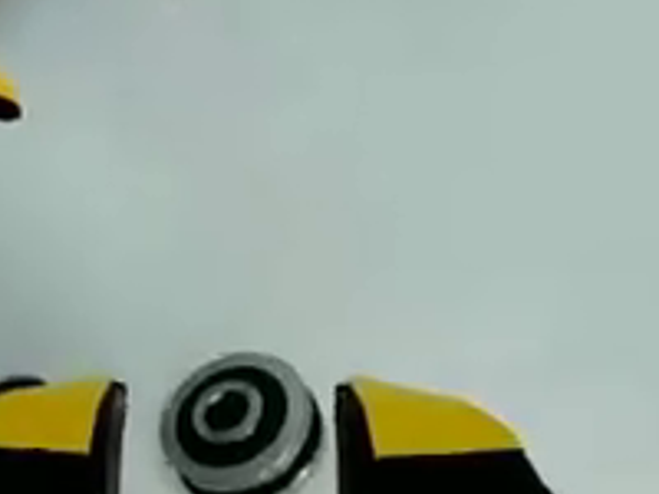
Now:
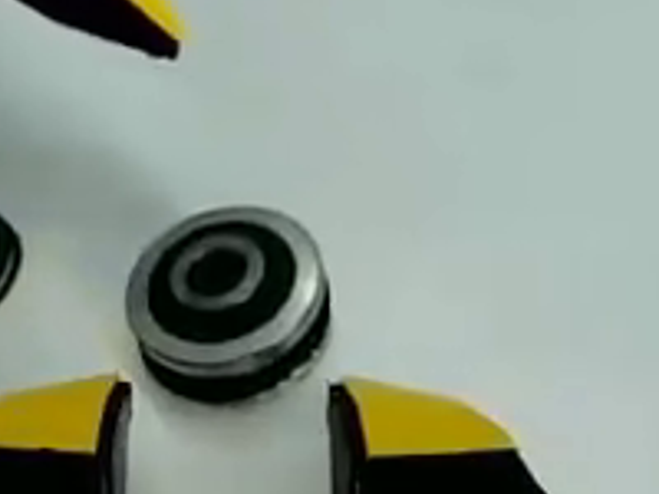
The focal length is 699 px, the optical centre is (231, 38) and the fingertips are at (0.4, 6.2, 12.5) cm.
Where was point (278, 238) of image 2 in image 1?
[271, 377]
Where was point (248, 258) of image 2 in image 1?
[250, 397]
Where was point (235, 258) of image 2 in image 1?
[240, 398]
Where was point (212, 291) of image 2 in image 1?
[225, 426]
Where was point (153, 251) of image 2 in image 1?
[177, 396]
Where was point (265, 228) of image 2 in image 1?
[261, 371]
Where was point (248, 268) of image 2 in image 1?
[251, 405]
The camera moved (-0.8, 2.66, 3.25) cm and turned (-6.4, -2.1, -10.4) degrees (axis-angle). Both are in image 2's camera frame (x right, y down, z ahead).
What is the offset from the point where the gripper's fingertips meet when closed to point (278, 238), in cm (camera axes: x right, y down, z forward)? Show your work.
Match in image 1: (271, 377)
Lens distortion: too large to triangulate
Estimated depth ≈ 13.9 cm
Right of the camera = (x − centre x) × depth / focal length = (278 − 231) × 13.9 / 699 = 0.9 cm
Down from the camera = (y − centre y) × depth / focal length = (238 − 38) × 13.9 / 699 = 4.0 cm
Offset = (right, down, depth) − fingertips = (0.9, 4.0, 13.9) − (0.4, 6.2, 12.5) = (0.5, -2.2, 1.4) cm
Is that point where the fingertips would close? no
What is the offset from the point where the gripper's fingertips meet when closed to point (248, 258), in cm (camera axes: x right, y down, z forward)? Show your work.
Match in image 1: (250, 397)
Lens distortion: too large to triangulate
Estimated depth ≈ 13.6 cm
Right of the camera = (x − centre x) × depth / focal length = (248 − 231) × 13.6 / 699 = 0.3 cm
Down from the camera = (y − centre y) × depth / focal length = (258 − 38) × 13.6 / 699 = 4.3 cm
Offset = (right, down, depth) − fingertips = (0.3, 4.3, 13.6) − (0.4, 6.2, 12.5) = (-0.1, -1.9, 1.1) cm
Is that point where the fingertips would close? maybe
